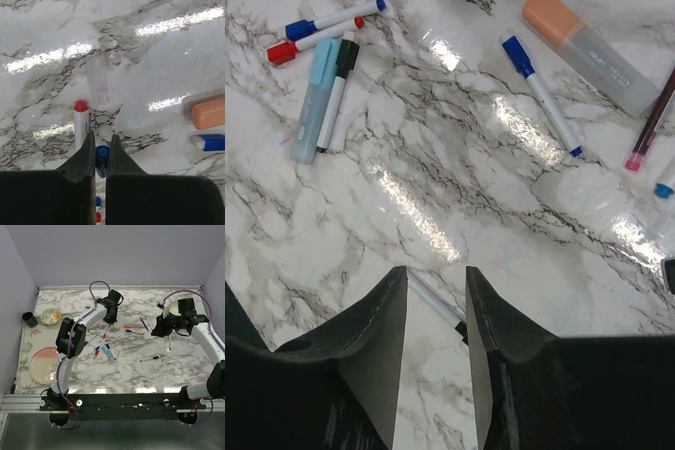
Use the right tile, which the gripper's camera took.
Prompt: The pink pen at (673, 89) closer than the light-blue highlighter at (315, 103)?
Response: Yep

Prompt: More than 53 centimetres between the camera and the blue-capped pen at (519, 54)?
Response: Nope

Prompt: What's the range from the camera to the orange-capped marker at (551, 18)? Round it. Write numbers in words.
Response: Twenty-seven centimetres

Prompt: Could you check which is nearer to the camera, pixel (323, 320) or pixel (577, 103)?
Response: Pixel (577, 103)

